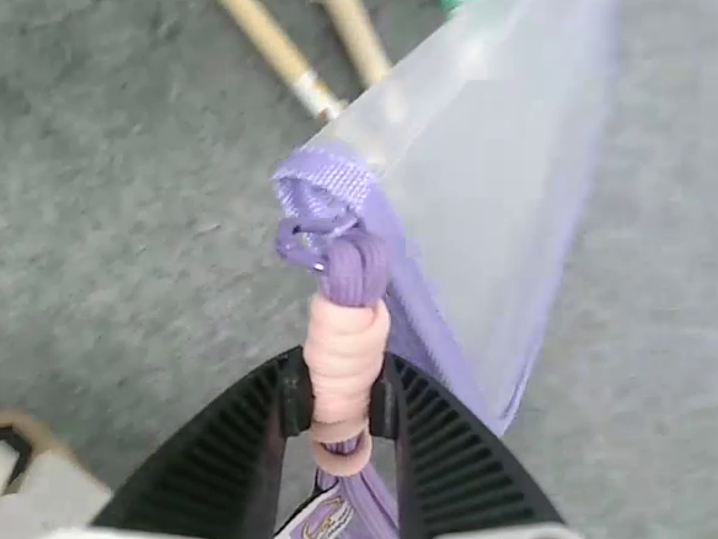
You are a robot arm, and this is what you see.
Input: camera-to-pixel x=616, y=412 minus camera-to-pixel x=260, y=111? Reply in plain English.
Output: Subtracting the depth of pixel x=260, y=111 from that of pixel x=616, y=412 gives 9.8 cm.
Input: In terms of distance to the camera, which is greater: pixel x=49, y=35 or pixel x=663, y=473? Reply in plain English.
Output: Between pixel x=663, y=473 and pixel x=49, y=35, the one that lies farther from the camera is pixel x=663, y=473.
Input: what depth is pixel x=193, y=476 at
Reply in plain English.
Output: From the viewpoint of this photo, pixel x=193, y=476 is 9.1 cm away.
